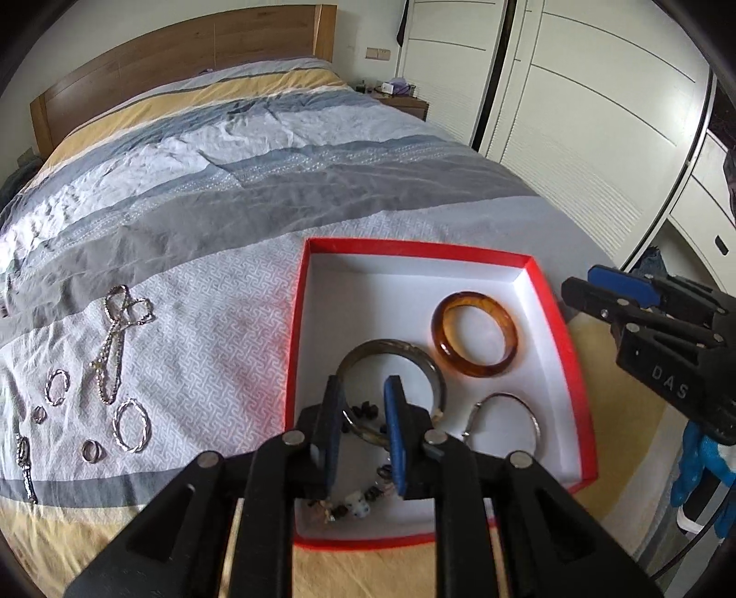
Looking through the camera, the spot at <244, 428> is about 15.8 cm away.
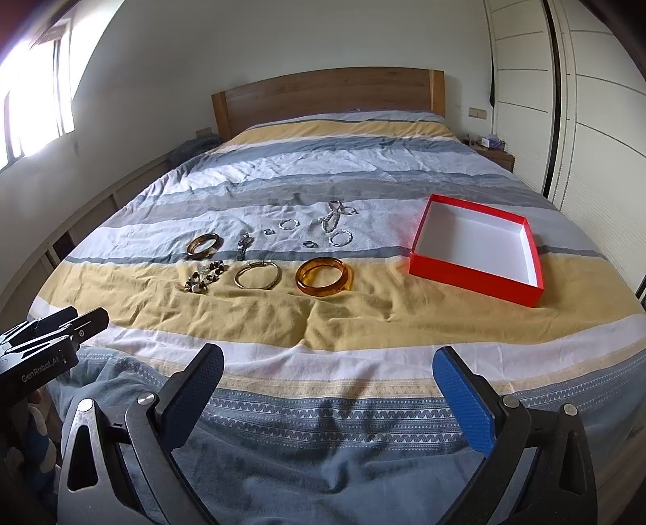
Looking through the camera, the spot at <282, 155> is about 101.6 cm away.
